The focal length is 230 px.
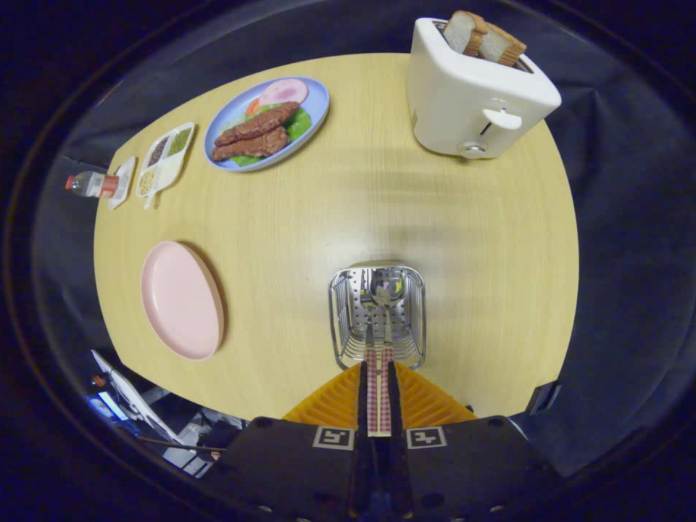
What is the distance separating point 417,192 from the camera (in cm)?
26.4

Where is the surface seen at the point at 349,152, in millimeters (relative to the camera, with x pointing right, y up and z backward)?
(-3, 160, -272)

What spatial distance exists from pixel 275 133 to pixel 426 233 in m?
0.247

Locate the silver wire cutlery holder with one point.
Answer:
[378,319]

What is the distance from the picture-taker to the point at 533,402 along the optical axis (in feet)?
0.783

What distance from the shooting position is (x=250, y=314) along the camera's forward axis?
0.304 metres

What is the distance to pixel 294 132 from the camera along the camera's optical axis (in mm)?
263

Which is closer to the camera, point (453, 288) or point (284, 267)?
point (453, 288)

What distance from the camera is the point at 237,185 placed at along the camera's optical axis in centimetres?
29.6

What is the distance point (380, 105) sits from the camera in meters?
0.259

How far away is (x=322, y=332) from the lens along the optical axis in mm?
293

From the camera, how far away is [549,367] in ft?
0.796

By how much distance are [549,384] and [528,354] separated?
0.128m

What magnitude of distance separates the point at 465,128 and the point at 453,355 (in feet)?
1.033

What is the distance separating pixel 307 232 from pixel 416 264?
0.141m

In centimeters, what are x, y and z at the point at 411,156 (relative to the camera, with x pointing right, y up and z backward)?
(7.6, 15.4, -26.2)

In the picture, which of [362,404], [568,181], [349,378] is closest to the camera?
[362,404]

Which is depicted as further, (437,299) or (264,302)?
(264,302)
